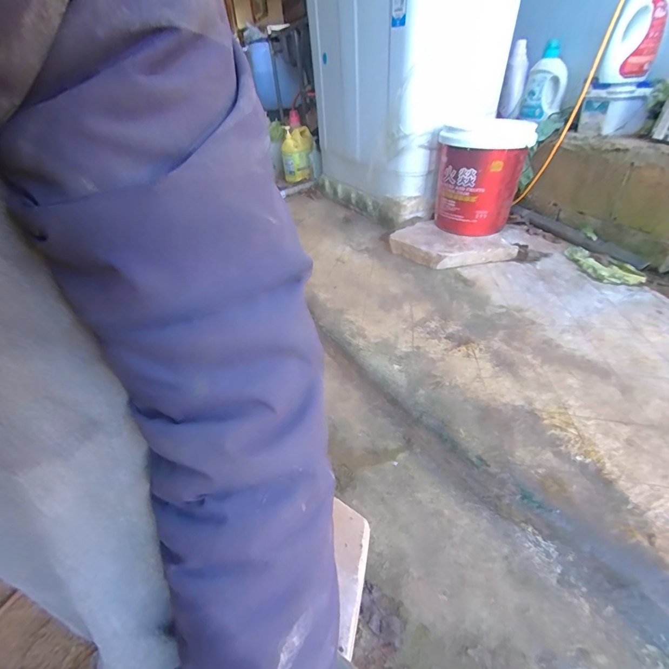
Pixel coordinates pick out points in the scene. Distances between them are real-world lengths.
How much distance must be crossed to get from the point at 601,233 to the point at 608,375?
0.631 metres

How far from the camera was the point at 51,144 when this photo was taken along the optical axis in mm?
116

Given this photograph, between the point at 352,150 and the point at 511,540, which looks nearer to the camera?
the point at 511,540

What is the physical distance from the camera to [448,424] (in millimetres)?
708

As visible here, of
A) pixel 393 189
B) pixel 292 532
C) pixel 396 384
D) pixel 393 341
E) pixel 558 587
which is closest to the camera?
pixel 292 532

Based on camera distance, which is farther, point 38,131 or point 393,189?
point 393,189

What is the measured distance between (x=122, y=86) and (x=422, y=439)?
68.9 centimetres

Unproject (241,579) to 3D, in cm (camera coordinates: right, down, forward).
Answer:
(-4.5, 11.8, 17.2)

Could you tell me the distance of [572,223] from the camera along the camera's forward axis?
1.233m

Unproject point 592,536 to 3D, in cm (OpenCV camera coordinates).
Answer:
(38.8, 30.3, 53.7)

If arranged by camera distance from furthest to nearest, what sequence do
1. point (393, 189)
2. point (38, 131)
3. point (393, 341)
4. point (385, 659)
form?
point (393, 189) > point (393, 341) > point (385, 659) > point (38, 131)

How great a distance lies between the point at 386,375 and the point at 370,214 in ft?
2.871

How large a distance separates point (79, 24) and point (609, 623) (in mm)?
722

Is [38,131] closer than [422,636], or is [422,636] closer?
[38,131]

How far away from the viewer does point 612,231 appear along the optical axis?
1.134m

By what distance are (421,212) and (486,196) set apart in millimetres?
237

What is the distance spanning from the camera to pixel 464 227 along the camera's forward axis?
1237 mm

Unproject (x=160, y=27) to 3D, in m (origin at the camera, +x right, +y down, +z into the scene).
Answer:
(-0.055, -0.098, 0.114)

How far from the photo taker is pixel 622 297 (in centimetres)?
98.3

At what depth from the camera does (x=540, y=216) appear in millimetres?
1317

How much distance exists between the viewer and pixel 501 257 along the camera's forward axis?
3.786ft

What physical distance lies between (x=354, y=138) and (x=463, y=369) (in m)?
1.063

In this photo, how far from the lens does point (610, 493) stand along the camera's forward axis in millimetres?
581
